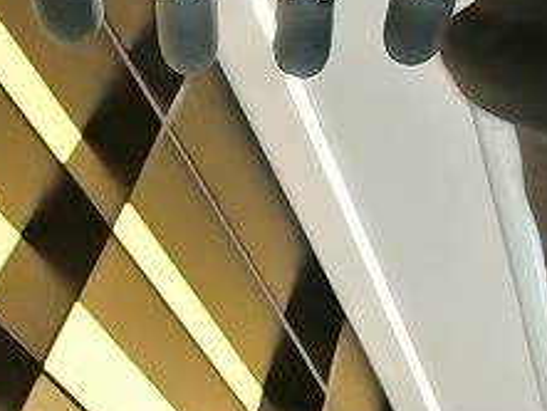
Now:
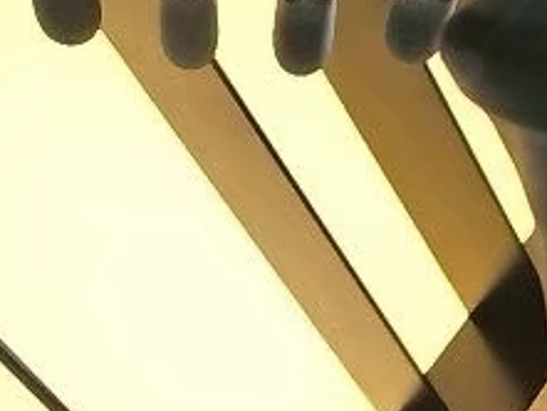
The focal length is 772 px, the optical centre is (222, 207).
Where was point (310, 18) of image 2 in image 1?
on the gripper
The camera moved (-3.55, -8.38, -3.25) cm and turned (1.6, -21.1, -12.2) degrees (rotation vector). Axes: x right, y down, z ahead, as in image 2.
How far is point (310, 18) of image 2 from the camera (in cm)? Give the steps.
Match in image 1: it moves with the camera, so can't triangulate
Depth: about 18.0 cm
